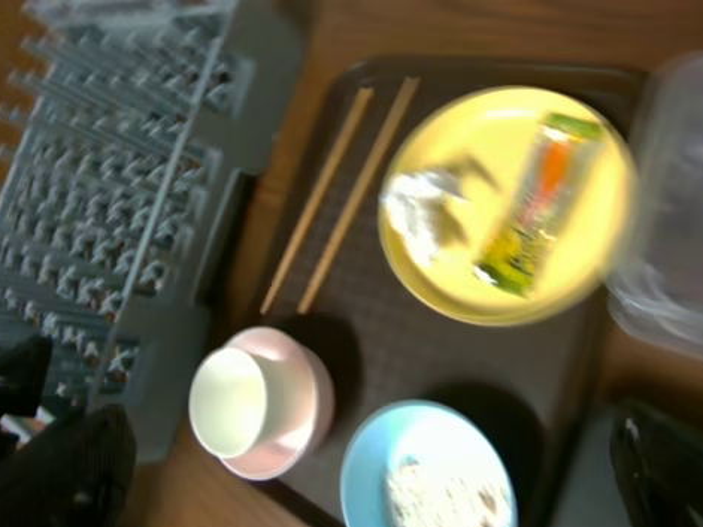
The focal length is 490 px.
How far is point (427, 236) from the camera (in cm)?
38.4
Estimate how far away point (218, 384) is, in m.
0.37
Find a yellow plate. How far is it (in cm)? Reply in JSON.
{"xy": [481, 127], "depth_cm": 39.8}
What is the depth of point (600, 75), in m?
0.37
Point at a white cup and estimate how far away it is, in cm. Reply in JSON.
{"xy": [245, 387], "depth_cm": 36.6}
